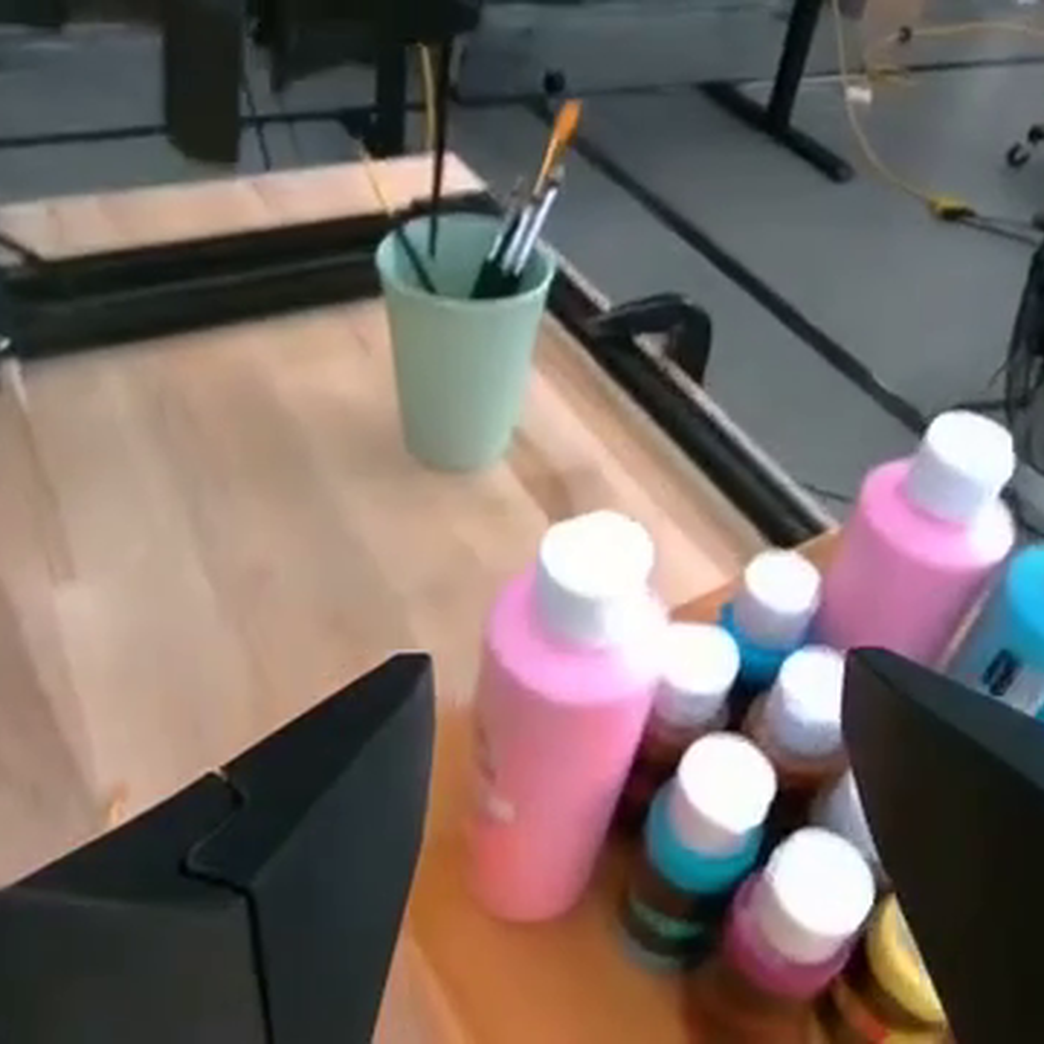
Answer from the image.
If you spun the picture half a turn, which of the pink bottle located at column 578, row 619 or the mint-green cup located at column 462, row 337 would sit lower in the frame? Answer: the mint-green cup
With pixel rows counted downward from the top edge, which has the smaller row number, the mint-green cup located at column 462, row 337 or the pink bottle located at column 578, row 619? Answer: the mint-green cup
Consider two claims. First: the mint-green cup located at column 462, row 337 is farther from the lens than the pink bottle located at column 578, row 619. Second: the pink bottle located at column 578, row 619 is farther from the lens than the mint-green cup located at column 462, row 337. Which one is correct, the second claim or the first claim? Answer: the first claim
Does the pink bottle located at column 578, row 619 miss out on being the less distant of it and the mint-green cup located at column 462, row 337 from the lens? Answer: no
